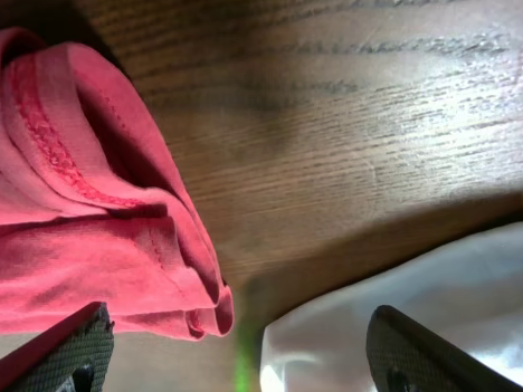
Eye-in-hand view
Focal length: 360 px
What's the depth of the red cloth at (43, 220) in this frame in cm? Leave out the unit.

11

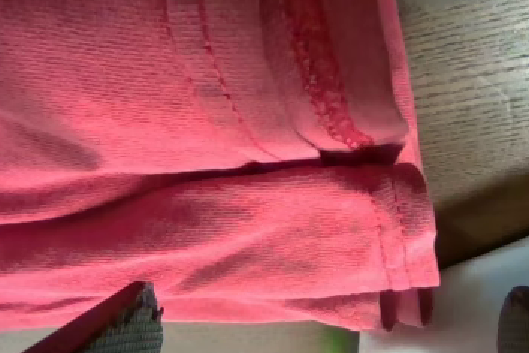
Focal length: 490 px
What's the depth of the red cloth at (135, 96) in this frame in cm? Leave out the unit.

9

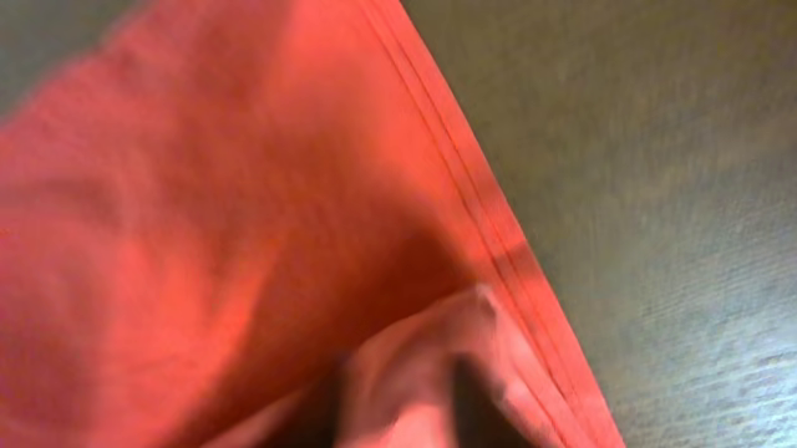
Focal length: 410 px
What's the depth of the red cloth at (253, 203) in this frame in cm? Leave out the unit.

19

